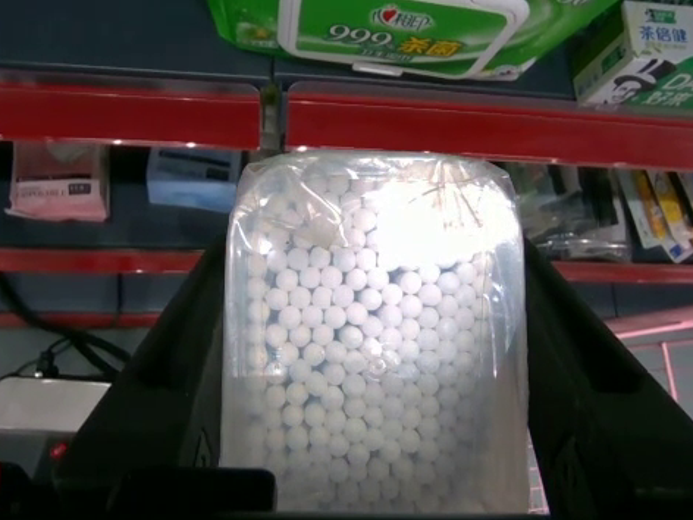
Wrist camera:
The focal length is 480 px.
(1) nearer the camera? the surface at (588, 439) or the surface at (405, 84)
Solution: The surface at (588, 439)
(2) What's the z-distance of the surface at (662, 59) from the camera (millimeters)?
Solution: About 269 mm
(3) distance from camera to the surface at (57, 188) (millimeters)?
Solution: About 609 mm
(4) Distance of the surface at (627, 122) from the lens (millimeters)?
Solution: About 321 mm
